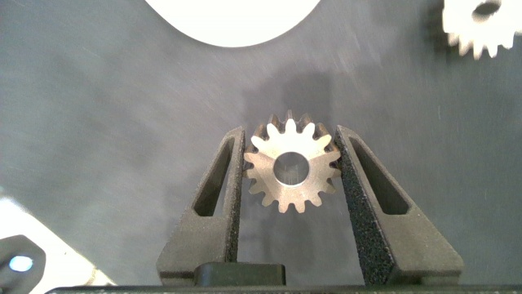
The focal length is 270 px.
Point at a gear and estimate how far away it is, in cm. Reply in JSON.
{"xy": [280, 180], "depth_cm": 11.2}
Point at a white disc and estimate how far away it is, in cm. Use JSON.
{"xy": [225, 23], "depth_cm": 16.6}
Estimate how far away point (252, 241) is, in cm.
20.4
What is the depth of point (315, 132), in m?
0.11
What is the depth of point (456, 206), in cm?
18.0
